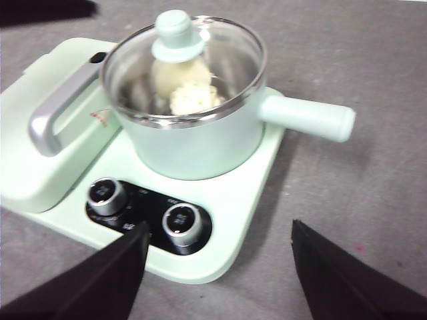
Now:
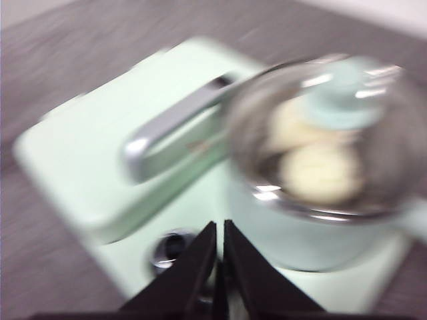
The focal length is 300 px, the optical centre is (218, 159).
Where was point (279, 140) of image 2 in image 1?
[163, 91]
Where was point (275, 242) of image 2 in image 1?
[174, 161]
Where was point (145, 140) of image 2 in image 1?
[47, 116]
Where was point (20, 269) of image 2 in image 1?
out of view
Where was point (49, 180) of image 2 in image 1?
out of view
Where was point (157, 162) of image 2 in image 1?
[66, 135]
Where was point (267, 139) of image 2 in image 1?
[156, 94]
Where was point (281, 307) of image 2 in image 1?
on the gripper
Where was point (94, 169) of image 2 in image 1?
[13, 157]
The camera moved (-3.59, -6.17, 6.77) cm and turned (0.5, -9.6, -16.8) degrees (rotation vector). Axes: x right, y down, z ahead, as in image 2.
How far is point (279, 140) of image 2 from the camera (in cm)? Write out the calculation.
Match in image 1: (163, 91)
Lens distortion: small
Corrected for the turn = (163, 91) rotated by (-0.5, 9.6, 16.8) degrees = (234, 89)
Shift in y = 89 - 140 = -51 px
Pixels from centre = 89 - 159 = -70 px
Depth = (focal length * move down - pixels from centre * move ahead) / shift = (300 * (-6.17) - (-70) * 6.77) / (-51) = (-1851 - (-473.9)) / (-51) = -1377.1 / (-51) = 27.0 cm
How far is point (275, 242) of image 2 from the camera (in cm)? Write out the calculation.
Match in image 1: (174, 161)
Lens distortion: small
Corrected for the turn = (174, 161) rotated by (-0.5, 9.6, 16.8) degrees = (225, 158)
Shift in y = 158 - 242 = -84 px
Pixels from centre = 158 - 159 = -1 px
Depth = (focal length * move down - pixels from centre * move ahead) / shift = (300 * (-6.17) - (-1) * 6.77) / (-84) = (-1851 - (-6.77)) / (-84) = -1844.23 / (-84) = 22.0 cm
